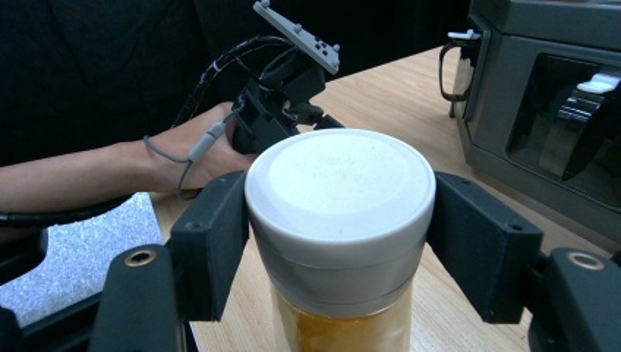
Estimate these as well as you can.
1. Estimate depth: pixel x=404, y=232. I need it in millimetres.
69 millimetres.
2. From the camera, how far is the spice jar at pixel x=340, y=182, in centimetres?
8 centimetres.
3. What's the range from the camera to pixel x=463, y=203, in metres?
0.08 metres.
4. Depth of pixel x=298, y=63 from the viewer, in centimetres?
22 centimetres.
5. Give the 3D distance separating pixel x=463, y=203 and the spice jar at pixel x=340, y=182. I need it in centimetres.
3 centimetres.
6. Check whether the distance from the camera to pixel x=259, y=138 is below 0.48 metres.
Yes.
